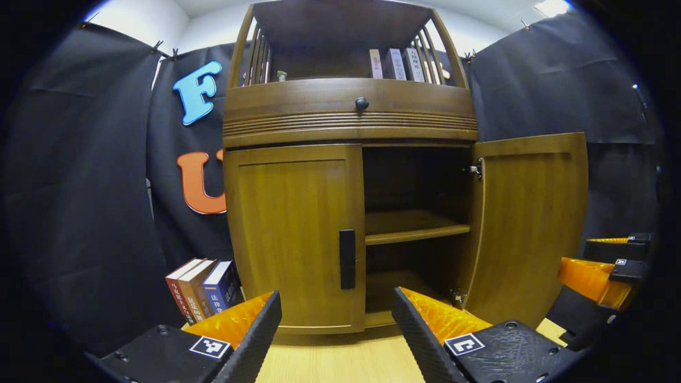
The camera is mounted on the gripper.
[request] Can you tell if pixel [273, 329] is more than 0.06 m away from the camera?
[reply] yep
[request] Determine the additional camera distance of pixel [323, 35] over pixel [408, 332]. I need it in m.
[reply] 0.492
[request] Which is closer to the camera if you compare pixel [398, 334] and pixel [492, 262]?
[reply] pixel [492, 262]
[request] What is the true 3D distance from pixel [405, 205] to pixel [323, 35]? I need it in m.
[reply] 0.764
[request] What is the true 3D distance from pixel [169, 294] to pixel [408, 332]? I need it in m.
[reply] 1.062
